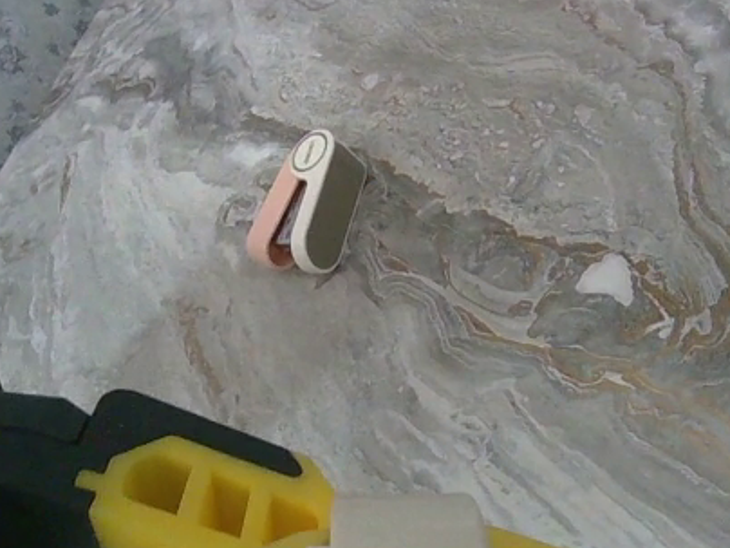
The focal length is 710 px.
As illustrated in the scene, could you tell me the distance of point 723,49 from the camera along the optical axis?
10.25 inches

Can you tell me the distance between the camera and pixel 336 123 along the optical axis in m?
0.371

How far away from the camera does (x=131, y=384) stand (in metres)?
0.377

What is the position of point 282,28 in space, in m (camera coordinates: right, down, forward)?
(-0.050, -0.150, 0.440)

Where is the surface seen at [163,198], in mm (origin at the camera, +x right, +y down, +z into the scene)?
(-122, -46, 435)

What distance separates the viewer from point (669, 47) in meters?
0.274

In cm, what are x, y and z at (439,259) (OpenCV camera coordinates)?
(3.2, -0.6, 29.5)

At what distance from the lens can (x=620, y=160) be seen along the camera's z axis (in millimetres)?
265

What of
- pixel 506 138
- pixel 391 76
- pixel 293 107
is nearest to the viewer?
pixel 506 138

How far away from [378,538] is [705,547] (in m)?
0.169

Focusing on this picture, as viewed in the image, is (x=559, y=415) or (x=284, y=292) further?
(x=284, y=292)

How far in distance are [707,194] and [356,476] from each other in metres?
0.165

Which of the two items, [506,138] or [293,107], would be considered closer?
[506,138]

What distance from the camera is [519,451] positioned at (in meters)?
0.239

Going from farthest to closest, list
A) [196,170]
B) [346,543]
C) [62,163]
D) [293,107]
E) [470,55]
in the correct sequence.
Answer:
[62,163] → [196,170] → [293,107] → [470,55] → [346,543]

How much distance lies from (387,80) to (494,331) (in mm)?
159

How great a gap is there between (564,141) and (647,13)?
65mm

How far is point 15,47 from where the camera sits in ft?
2.097

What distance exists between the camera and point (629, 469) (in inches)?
8.50

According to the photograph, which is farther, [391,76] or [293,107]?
[293,107]

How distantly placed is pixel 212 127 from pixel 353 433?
235 millimetres

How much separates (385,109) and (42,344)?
261 mm

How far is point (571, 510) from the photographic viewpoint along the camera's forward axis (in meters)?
0.221
